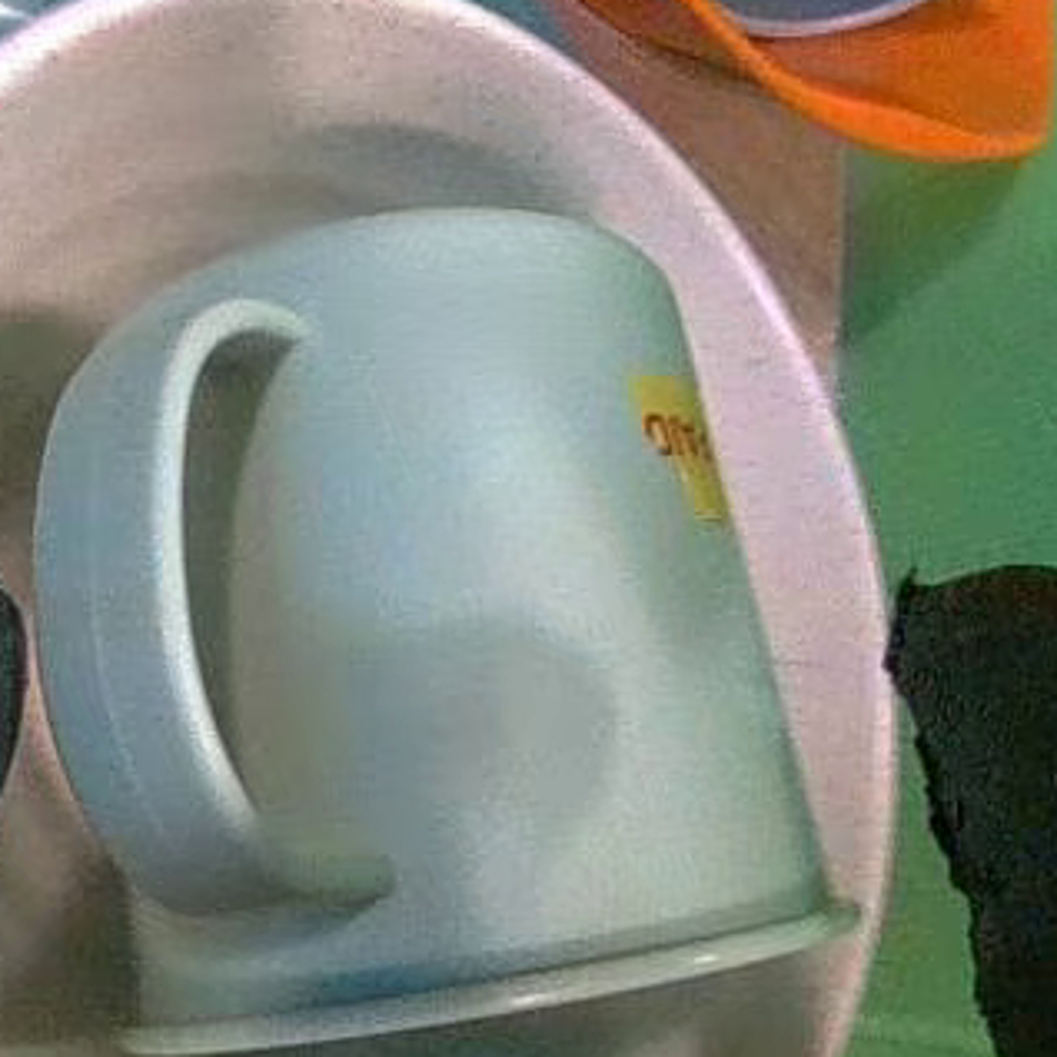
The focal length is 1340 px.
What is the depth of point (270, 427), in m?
0.12
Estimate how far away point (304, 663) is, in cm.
11.5
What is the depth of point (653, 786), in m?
0.12
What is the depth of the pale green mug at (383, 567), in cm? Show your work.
Real span ≈ 6.9 cm
Endpoints: (301, 234), (494, 1011)
Span in the image = √((494 - 301)² + (1011 - 234)²) = 801 px
Depth = focal length · real span / span in the image = 1340 · 6.9 / 801 = 11.5 cm
